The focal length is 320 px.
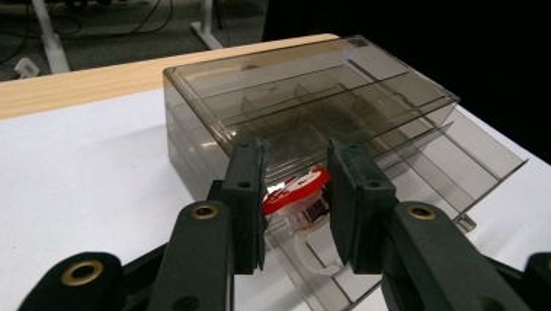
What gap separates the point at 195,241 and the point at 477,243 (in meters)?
0.340

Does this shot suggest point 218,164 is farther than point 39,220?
No

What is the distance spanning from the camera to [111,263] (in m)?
0.061

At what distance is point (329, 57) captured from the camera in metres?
0.341

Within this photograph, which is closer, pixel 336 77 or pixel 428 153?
pixel 428 153

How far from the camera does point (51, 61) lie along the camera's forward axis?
1.377m

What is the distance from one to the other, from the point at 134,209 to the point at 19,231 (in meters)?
0.082

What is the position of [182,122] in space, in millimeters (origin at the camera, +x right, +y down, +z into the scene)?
(-71, -25, 242)

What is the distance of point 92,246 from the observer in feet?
0.786

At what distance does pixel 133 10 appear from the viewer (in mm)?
1907

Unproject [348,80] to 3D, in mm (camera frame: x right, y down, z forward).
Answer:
(82, -84, 357)

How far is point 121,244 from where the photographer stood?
245 mm

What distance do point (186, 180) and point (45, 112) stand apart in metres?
0.178

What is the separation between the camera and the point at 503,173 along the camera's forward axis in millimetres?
268

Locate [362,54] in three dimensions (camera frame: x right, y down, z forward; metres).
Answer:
(0.097, -0.112, 0.352)

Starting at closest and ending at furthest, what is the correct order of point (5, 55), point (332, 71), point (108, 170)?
1. point (108, 170)
2. point (332, 71)
3. point (5, 55)

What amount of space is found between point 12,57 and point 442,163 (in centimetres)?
180.6

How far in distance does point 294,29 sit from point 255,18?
3.053 ft

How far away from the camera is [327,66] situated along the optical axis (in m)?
0.346

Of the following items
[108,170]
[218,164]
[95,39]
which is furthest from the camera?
[95,39]

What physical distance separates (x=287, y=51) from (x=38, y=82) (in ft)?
1.019

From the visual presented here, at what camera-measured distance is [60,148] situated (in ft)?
0.977
